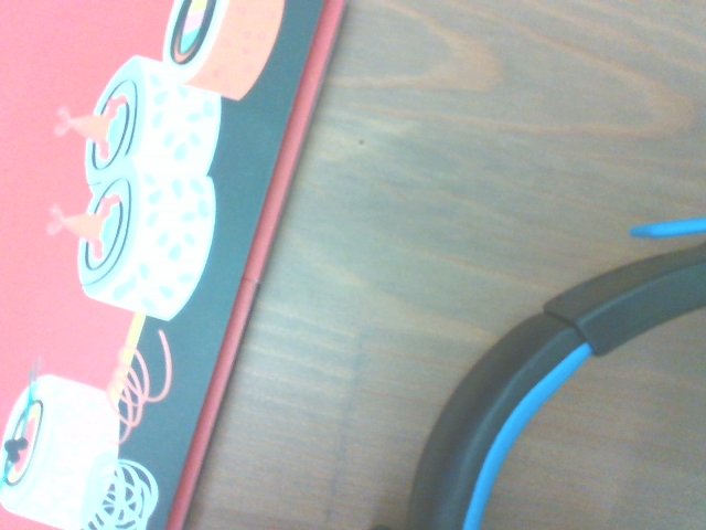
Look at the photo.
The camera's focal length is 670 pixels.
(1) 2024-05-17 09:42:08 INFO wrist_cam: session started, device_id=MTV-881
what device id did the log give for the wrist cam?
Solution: The log gives the device id as MTV-881.
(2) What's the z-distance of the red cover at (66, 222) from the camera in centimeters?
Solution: 13.7 centimetres.
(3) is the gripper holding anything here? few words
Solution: nothing that I can see
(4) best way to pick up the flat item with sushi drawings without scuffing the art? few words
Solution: grip it by the edges
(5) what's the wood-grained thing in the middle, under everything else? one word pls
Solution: table
